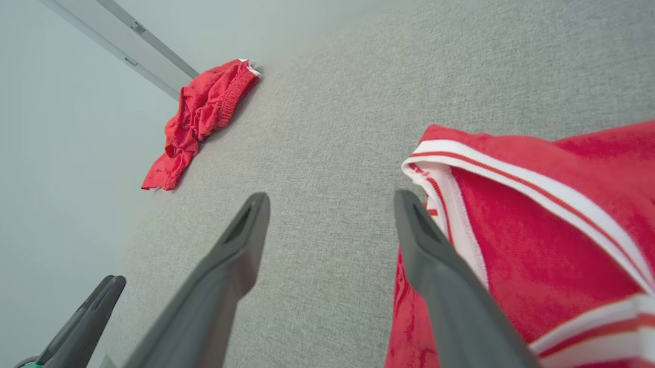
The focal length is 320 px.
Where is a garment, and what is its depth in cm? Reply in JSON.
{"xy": [221, 85], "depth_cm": 44.7}
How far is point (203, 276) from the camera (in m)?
0.07
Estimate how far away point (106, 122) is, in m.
0.99
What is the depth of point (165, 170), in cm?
48.8
